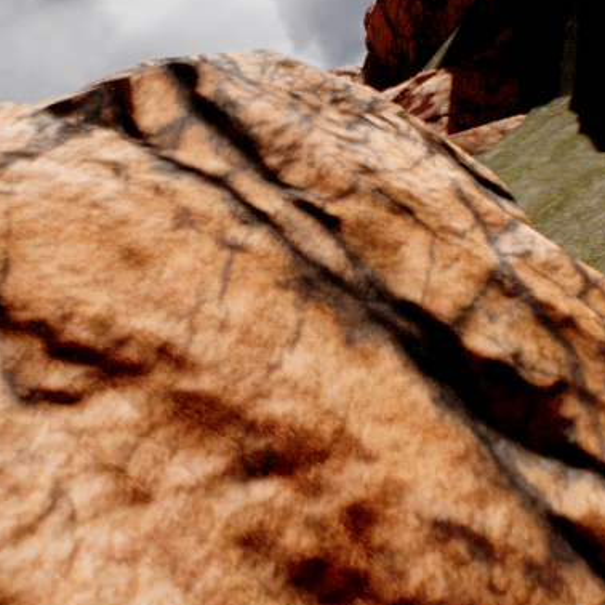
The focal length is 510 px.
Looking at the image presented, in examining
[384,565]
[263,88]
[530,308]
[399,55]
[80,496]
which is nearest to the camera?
[80,496]

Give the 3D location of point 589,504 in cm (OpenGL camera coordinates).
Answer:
(275, -190, -522)

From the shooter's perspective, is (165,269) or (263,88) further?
(263,88)

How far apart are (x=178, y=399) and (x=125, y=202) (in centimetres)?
219

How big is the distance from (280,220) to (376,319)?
4.97ft

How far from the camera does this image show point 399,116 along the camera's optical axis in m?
8.36

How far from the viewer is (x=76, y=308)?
463 centimetres

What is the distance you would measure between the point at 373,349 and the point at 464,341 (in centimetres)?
109

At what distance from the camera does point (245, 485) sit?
4.43 meters

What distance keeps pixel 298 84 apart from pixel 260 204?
482 centimetres

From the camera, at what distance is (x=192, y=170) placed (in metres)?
5.89

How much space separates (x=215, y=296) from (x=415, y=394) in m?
2.19

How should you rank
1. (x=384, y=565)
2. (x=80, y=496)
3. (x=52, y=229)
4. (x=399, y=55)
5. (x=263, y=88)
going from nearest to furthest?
1. (x=80, y=496)
2. (x=384, y=565)
3. (x=52, y=229)
4. (x=263, y=88)
5. (x=399, y=55)

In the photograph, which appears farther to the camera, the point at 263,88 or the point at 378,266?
the point at 263,88

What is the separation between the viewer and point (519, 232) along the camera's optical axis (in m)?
6.87

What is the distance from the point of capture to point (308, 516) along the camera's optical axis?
4.47 meters

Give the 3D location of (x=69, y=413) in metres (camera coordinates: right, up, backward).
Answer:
(-1.86, -0.86, -4.19)

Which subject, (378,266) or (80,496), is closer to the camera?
(80,496)

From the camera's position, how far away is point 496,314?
592 centimetres

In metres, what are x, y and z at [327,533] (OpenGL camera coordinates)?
(0.20, -1.86, -4.46)

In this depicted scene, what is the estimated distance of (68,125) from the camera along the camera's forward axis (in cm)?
592

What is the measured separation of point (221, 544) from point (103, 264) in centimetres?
265

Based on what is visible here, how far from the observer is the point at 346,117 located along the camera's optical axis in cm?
726
